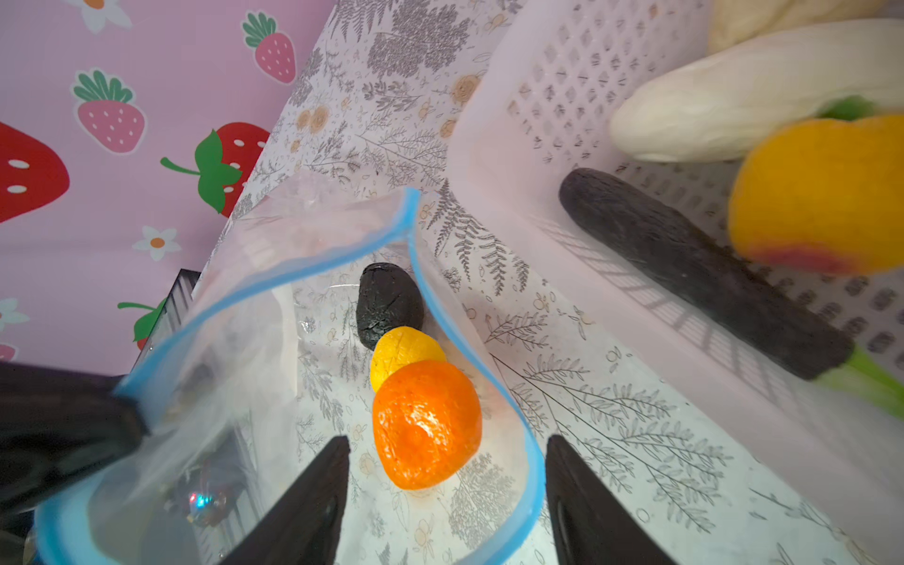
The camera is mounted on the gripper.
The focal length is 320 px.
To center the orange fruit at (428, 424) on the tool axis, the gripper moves 0.8 cm to the left and 4.6 cm down.
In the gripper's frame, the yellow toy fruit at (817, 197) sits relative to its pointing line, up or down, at 5.7 cm up.
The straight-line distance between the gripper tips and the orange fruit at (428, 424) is 6.7 cm.
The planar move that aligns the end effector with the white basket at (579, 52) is 7.4 cm to the right and 11.1 cm up.
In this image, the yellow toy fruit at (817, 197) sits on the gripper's right.
